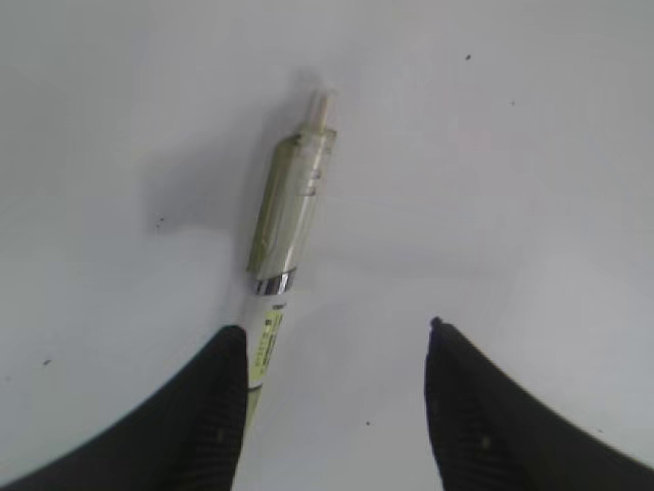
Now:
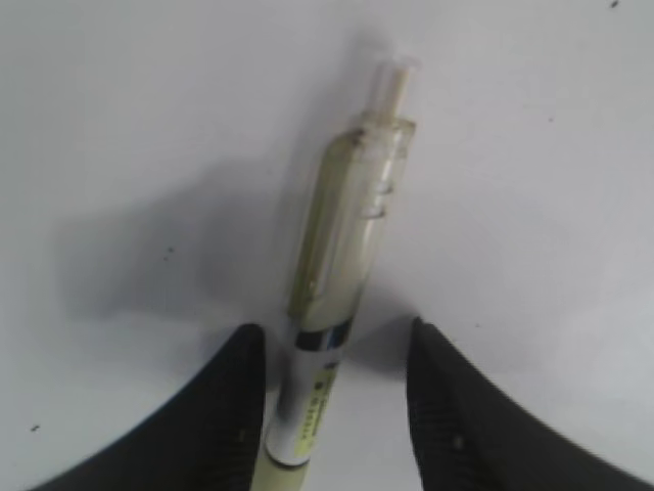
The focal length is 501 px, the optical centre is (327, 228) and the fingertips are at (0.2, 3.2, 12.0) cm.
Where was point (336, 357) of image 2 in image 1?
[284, 299]
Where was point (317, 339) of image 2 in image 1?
[268, 284]
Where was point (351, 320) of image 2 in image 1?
[295, 269]
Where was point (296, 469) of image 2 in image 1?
[253, 391]
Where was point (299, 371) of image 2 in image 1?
[254, 311]
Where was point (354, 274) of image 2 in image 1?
[295, 235]
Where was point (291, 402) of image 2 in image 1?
[247, 336]
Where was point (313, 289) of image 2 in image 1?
[265, 248]
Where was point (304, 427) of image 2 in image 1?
[256, 356]
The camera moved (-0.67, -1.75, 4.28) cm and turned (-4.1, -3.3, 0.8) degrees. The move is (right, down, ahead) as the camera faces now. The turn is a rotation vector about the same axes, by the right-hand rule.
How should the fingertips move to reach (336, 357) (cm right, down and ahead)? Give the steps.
Match in image 1: (284, 299)
Lens distortion: small
Without the rotation = (284, 299) rotated by (4.1, 3.3, -0.8) degrees = (314, 263)
Parallax in y = 263 - 357 = -94 px
Pixels from centre = 263 - 228 = 35 px
Depth = (focal length × move down - pixels from centre × move ahead) / parallax = (501 × (-1.75) - 35 × 4.28) / (-94) = (-876.75 - 149.8) / (-94) = -1026.55 / (-94) = 10.9 cm
Right of the camera = (x - centre x) × depth / focal length = (336 - 327) × 10.9 / 501 = 0.2 cm
Down from the camera = (y - centre y) × depth / focal length = (357 - 228) × 10.9 / 501 = 2.8 cm
From the fingertips = (right, down, depth) - fingertips = (0.2, 2.8, 10.9) - (0.2, 3.2, 12.0) = (0.0, -0.4, -1.1) cm
Would the fingertips close on that exact spot? yes
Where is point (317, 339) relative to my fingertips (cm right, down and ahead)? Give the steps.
Match in image 1: (268, 284)
Lens distortion: small
Without the rotation = (268, 284) rotated by (4.1, 3.3, -0.8) degrees = (298, 248)
Parallax in y = 248 - 339 = -91 px
Pixels from centre = 248 - 228 = 20 px
Depth = (focal length × move down - pixels from centre × move ahead) / parallax = (501 × (-1.75) - 20 × 4.28) / (-91) = (-876.75 - 85.6) / (-91) = -962.35 / (-91) = 10.6 cm
Right of the camera = (x - centre x) × depth / focal length = (317 - 327) × 10.6 / 501 = -0.2 cm
Down from the camera = (y - centre y) × depth / focal length = (339 - 228) × 10.6 / 501 = 2.3 cm
From the fingertips = (right, down, depth) - fingertips = (-0.2, 2.3, 10.6) - (0.2, 3.2, 12.0) = (-0.4, -0.9, -1.4) cm
Would the fingertips close on that exact spot? maybe
